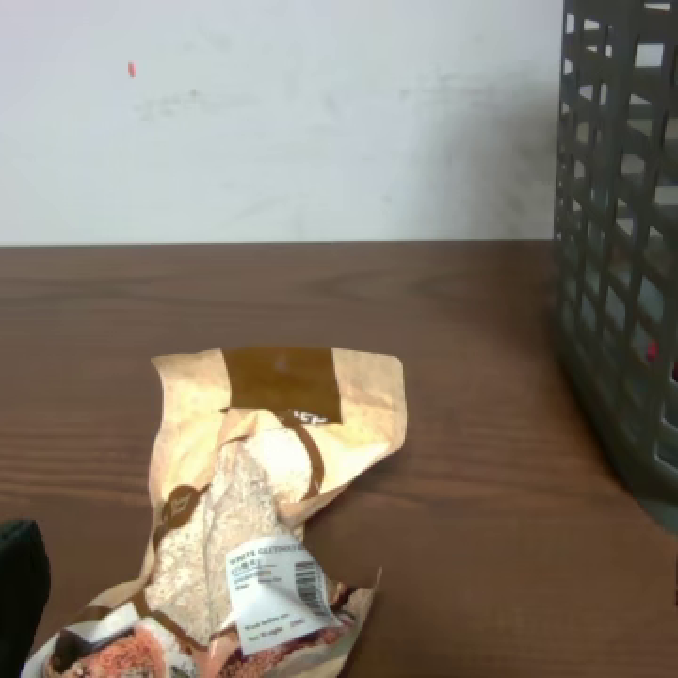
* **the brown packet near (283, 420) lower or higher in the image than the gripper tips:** higher
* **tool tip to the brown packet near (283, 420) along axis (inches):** 8
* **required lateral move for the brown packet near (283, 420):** left
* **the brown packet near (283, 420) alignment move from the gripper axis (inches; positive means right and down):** -1, 4
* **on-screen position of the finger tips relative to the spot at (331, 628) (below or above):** above
